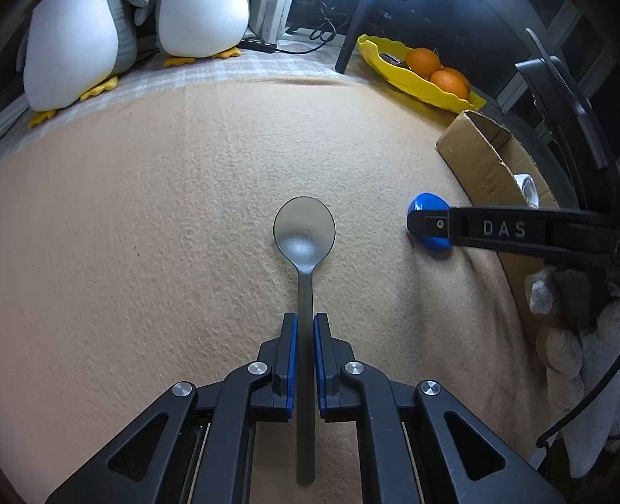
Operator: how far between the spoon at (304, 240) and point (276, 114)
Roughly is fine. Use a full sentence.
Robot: A straight line from the spoon at (304, 240) to point (276, 114) would be 13 cm long.
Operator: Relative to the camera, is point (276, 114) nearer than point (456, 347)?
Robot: no
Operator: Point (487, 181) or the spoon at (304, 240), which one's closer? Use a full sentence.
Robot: Of point (487, 181) and the spoon at (304, 240), the one nearer the lens is the spoon at (304, 240).
